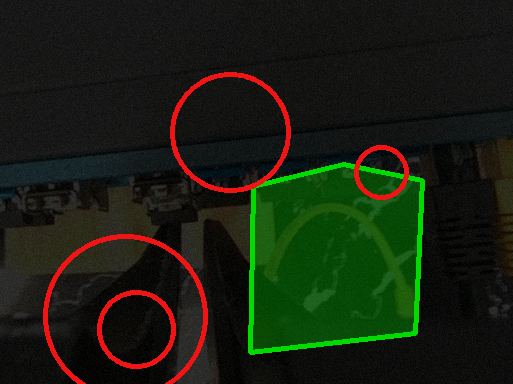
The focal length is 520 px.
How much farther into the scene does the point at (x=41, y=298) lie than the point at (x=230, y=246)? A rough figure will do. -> ~12 in.
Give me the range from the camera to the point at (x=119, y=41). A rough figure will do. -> ~4 in.
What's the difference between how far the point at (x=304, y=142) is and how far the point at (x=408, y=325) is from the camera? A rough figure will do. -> ~3 in.
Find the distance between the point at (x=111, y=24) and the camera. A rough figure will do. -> ~4 in.
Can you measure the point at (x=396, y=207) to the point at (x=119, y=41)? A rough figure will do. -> ~14 in.
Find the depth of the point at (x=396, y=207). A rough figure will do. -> ~17 in.
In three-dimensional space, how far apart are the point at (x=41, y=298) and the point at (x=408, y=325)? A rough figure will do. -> ~17 in.
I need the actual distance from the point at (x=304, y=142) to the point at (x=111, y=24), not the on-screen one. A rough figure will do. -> ~2 in.
